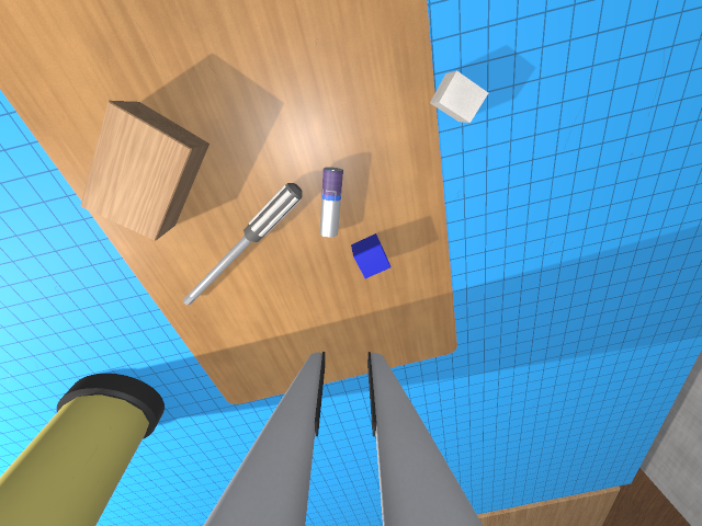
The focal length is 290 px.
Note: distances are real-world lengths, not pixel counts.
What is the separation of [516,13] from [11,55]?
0.985 feet

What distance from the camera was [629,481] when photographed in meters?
0.500

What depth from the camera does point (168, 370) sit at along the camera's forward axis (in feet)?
0.954

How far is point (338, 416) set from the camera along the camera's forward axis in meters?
0.349

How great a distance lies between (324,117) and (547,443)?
0.524m

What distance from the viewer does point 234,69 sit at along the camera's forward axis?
0.581 feet

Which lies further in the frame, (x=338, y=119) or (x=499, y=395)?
(x=499, y=395)

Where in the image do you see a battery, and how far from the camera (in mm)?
[330,201], 207 mm

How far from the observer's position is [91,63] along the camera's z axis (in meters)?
0.170

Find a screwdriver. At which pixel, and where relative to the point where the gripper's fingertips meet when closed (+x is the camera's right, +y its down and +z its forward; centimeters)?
(253,232), offset (-7.1, -5.5, 11.4)

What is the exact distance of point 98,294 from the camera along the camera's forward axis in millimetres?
243

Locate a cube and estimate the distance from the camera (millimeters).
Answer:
(370, 255), 221 millimeters

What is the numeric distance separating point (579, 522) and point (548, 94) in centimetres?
147.5

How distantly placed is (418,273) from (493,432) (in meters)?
0.292

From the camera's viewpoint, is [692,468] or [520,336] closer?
[520,336]

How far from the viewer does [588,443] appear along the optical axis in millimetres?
427

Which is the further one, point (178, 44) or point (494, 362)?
point (494, 362)

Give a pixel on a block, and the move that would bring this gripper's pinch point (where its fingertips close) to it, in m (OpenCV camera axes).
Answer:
(459, 96), offset (0.069, -0.136, 0.080)

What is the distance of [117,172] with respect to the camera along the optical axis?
0.561ft

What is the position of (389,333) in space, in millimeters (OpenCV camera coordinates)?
(40, 72, 291)

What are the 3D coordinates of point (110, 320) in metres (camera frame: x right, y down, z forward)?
(-0.216, 0.052, 0.257)
